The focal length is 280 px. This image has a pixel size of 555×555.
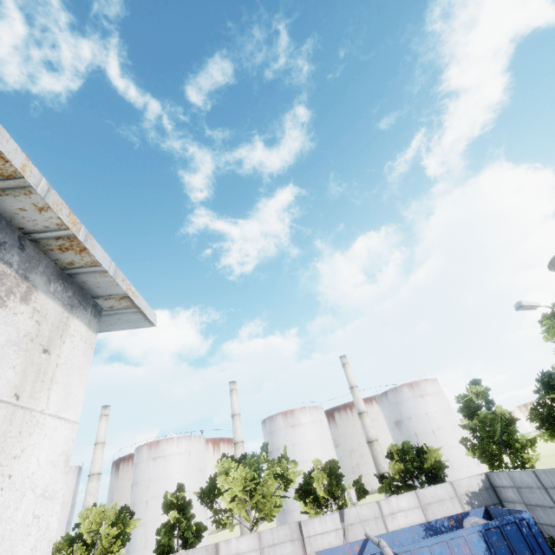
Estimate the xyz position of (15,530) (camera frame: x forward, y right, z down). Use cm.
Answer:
(186, -176, 169)

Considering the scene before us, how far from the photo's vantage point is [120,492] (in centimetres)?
7894

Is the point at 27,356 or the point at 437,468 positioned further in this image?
the point at 437,468

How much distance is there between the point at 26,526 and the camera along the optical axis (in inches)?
76.3

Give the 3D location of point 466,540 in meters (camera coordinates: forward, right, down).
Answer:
(14.48, 9.84, 13.73)

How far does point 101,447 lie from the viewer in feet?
166

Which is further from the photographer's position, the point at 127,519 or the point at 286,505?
the point at 286,505

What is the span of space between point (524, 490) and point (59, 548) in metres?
33.6

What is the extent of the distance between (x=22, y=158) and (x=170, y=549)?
107 ft

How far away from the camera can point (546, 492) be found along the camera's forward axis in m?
16.6

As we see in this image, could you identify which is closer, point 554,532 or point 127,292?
point 127,292

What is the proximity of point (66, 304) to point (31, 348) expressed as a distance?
23.3 inches

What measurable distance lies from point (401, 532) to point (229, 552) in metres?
12.0

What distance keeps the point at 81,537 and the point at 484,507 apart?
31946 mm

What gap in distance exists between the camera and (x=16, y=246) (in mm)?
2297

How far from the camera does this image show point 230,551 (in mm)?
19875

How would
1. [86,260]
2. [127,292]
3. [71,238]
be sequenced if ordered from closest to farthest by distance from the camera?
[71,238] < [86,260] < [127,292]

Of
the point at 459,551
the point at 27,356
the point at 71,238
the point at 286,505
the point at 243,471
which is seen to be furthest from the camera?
the point at 286,505

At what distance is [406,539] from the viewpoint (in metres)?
17.7

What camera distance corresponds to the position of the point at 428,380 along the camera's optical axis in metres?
54.7

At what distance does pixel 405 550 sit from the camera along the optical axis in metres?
14.4

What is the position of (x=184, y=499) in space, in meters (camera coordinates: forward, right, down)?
(25.70, -8.63, 20.52)

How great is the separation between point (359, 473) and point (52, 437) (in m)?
95.8
